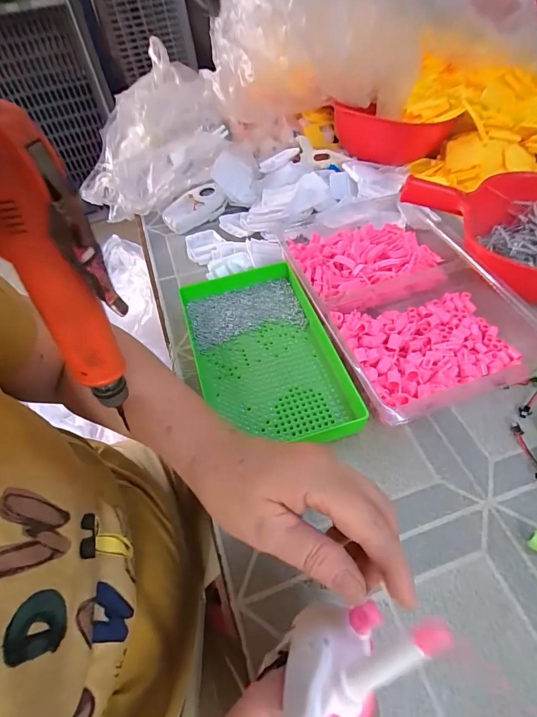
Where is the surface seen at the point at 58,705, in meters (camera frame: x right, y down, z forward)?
(-0.122, 0.201, 0.215)

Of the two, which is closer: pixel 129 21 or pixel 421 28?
pixel 421 28

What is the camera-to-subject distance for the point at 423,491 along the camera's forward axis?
0.34 m

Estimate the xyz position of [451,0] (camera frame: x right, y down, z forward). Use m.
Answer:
(0.316, -0.617, 0.639)

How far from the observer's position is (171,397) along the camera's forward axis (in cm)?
28.7

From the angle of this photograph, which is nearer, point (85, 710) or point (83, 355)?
point (83, 355)

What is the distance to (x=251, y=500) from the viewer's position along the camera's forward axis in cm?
20.7

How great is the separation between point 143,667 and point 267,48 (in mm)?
810

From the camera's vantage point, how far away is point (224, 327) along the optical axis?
1.504 ft

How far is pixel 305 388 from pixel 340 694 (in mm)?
259

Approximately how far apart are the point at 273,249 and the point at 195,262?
0.12 metres

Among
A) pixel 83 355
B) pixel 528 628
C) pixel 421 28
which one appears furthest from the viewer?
pixel 421 28

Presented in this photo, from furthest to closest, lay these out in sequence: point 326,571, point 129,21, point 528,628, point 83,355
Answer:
point 129,21, point 528,628, point 83,355, point 326,571

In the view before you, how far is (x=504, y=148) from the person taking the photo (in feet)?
2.08

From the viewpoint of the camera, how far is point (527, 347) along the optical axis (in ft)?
1.41

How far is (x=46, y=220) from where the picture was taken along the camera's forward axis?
165 millimetres

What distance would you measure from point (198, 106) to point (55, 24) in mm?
1550

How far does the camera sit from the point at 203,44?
81.41 inches

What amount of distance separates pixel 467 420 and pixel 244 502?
276 mm

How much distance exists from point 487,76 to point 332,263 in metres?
0.60

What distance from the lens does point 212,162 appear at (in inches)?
23.66

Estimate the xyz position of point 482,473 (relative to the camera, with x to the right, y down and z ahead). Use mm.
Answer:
(201, 108, 348)

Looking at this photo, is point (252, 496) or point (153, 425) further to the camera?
point (153, 425)
